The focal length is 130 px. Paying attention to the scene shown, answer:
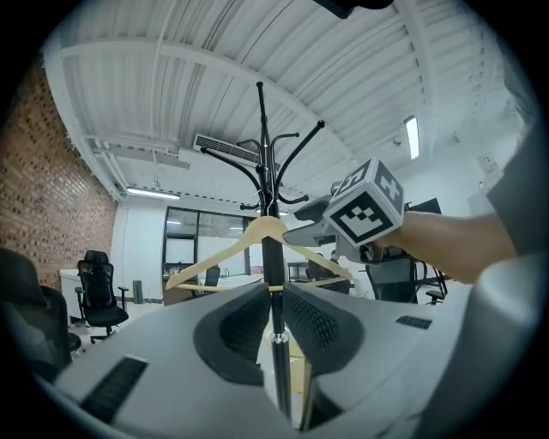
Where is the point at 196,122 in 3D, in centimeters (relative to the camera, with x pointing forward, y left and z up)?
(202.4, 159.1, 183.9)

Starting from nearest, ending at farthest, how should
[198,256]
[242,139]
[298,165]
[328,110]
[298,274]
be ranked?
[328,110] < [242,139] < [298,165] < [198,256] < [298,274]

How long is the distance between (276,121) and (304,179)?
2611 millimetres

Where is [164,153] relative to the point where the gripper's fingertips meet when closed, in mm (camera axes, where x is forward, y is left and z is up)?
(2453, 2891, 1647)

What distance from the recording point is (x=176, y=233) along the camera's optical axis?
474.3 centimetres

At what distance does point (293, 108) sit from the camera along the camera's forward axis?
1850 millimetres

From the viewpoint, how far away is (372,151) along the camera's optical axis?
3.142m

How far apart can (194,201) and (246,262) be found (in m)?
3.876

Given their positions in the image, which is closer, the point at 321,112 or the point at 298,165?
the point at 321,112

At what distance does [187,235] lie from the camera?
5.005 metres

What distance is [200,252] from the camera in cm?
512.8

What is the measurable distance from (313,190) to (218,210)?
14.956 feet

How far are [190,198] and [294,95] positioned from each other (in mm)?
5451

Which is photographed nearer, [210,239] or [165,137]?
[165,137]

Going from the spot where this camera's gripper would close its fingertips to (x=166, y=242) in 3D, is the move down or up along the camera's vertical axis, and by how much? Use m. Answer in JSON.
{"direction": "down", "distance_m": 1.075}

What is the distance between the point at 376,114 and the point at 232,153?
3.262 meters

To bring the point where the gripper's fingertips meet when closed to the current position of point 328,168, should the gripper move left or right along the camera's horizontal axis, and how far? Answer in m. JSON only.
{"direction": "right", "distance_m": 1.716}

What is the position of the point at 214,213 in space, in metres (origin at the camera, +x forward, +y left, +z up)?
(6.103, 3.038, 0.047)

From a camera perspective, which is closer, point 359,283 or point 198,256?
point 359,283

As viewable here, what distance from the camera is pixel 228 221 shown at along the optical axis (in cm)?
644.2

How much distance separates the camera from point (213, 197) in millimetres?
5406

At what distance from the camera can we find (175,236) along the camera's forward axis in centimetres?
467.6

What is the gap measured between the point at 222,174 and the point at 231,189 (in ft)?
5.546

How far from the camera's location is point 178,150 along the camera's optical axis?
2110 mm

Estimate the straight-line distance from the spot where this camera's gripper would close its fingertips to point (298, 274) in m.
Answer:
7.345

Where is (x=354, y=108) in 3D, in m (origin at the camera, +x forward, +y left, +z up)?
(1.958, -1.573, 2.146)

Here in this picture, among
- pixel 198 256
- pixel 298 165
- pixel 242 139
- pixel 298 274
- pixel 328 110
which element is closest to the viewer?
pixel 328 110
